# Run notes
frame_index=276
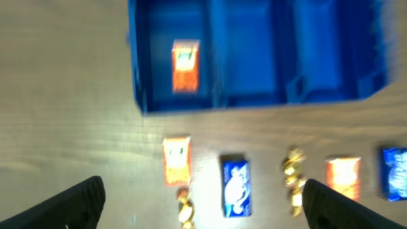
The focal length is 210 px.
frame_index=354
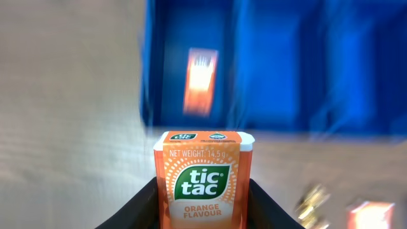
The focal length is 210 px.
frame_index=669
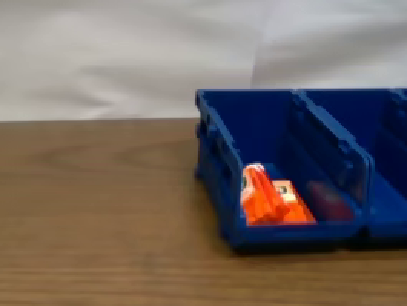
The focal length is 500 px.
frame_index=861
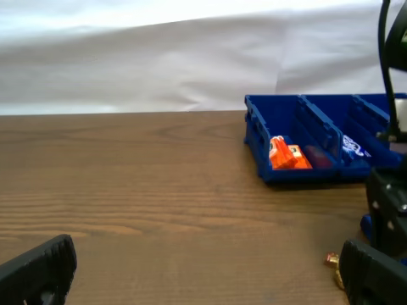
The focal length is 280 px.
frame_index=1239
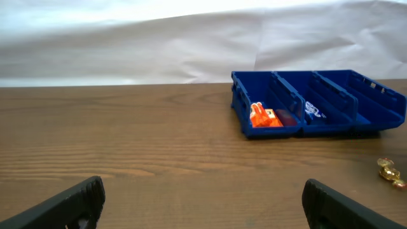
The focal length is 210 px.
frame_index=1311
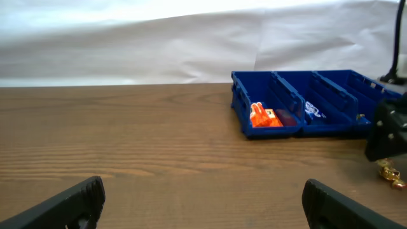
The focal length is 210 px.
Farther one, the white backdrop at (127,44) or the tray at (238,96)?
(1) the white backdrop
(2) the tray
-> (1) the white backdrop
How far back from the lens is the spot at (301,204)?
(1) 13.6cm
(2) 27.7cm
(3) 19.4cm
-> (2) 27.7cm
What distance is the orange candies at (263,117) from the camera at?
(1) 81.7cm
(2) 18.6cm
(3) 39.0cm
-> (3) 39.0cm
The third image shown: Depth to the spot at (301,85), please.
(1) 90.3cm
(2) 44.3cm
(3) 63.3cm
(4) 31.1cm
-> (3) 63.3cm
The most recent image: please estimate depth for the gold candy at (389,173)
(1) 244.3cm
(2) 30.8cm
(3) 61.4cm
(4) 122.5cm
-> (2) 30.8cm
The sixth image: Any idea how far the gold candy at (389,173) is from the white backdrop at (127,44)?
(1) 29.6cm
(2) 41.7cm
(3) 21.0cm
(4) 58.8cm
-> (4) 58.8cm
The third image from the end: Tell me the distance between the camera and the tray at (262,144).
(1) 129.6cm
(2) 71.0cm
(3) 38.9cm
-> (3) 38.9cm
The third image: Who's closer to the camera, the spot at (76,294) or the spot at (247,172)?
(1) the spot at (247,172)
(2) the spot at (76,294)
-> (2) the spot at (76,294)
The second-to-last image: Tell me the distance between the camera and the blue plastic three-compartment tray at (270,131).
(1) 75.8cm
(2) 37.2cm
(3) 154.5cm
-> (2) 37.2cm
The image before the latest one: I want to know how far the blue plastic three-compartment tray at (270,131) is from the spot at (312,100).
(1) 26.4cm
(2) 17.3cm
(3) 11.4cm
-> (2) 17.3cm
